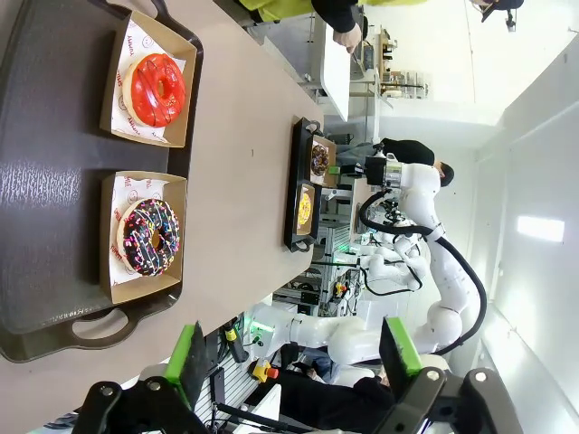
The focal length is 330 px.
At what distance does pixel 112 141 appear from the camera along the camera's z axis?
33.0 cm

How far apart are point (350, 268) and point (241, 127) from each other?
2467 millimetres

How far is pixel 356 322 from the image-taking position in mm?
1046

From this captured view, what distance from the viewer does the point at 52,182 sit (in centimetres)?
26.2

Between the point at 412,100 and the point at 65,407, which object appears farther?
the point at 412,100

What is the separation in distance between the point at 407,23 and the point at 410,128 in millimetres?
1678

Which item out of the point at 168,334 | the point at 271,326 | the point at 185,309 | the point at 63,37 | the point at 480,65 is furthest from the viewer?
the point at 480,65

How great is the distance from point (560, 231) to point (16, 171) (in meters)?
3.227

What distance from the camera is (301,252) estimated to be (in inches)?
42.88

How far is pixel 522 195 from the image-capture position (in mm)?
3023

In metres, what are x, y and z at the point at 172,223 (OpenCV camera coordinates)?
(-0.147, 0.003, 0.396)

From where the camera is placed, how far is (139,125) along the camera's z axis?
35.0 cm

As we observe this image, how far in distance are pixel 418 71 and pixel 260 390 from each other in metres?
4.517

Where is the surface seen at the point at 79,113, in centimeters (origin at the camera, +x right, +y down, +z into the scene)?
(-21.8, -11.2, 27.9)

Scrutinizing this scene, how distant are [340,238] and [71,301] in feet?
8.727

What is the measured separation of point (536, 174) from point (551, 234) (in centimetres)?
73.1

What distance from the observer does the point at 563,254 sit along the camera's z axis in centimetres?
204.5

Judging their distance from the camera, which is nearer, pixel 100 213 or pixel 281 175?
pixel 100 213

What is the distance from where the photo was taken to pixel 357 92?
390.8cm

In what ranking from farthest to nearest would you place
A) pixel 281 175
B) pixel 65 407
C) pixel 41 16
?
pixel 281 175, pixel 65 407, pixel 41 16

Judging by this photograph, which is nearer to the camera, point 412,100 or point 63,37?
point 63,37

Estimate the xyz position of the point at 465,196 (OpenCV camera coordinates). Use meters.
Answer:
(2.684, -0.378, 4.490)

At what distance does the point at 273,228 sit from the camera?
2.715 feet
